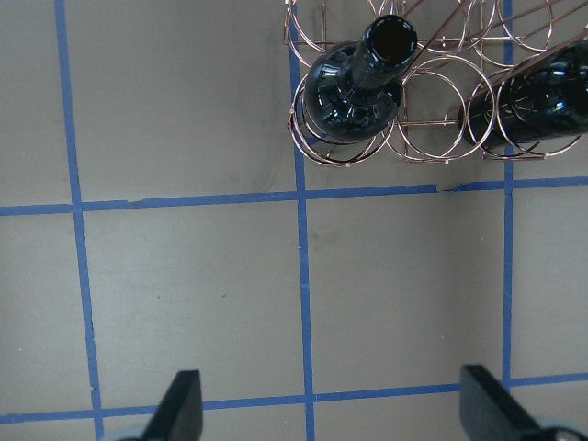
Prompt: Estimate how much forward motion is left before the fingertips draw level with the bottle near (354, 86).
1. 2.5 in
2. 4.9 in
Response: 2.

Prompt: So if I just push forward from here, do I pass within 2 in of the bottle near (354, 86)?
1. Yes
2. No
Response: 2.

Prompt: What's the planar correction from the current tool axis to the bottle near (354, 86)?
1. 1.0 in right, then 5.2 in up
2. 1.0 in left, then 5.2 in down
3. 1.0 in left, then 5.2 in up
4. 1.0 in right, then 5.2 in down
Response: 1.

